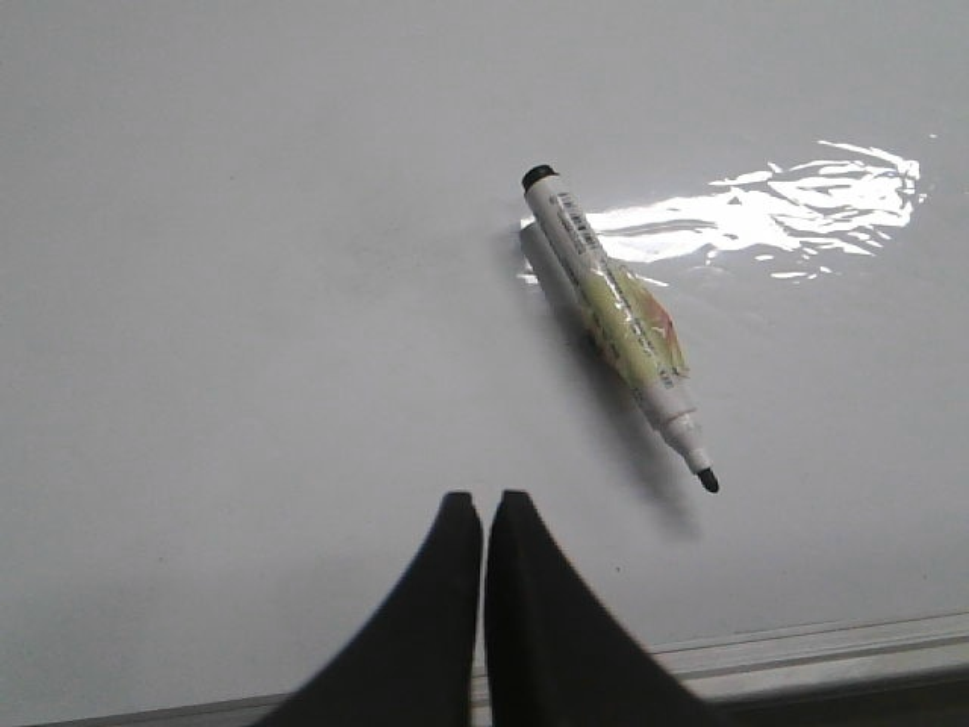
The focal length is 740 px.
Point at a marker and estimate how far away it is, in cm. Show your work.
Location: (630, 326)
Endpoints: (527, 172), (700, 430)
Apparent size = √((700 − 527)² + (430 − 172)²) = 311 px
Physical size ≈ 11.1 cm
Depth = focal length × physical size ÷ apparent size = 740 × 11.1 ÷ 311 = 26.4 cm
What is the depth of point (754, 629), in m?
0.240
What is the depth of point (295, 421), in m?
0.267
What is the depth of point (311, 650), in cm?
23.8
